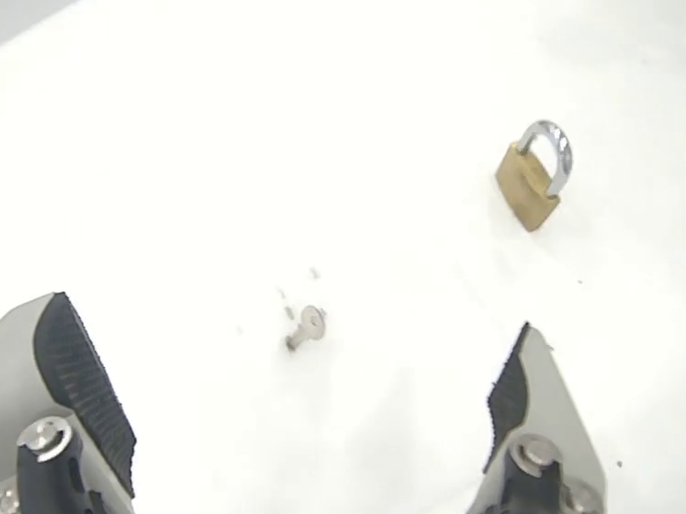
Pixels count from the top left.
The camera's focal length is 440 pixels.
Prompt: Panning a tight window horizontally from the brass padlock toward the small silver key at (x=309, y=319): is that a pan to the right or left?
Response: left

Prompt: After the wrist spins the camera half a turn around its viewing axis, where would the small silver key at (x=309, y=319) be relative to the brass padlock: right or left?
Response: right

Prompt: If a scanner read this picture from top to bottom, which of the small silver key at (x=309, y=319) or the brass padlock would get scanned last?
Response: the small silver key

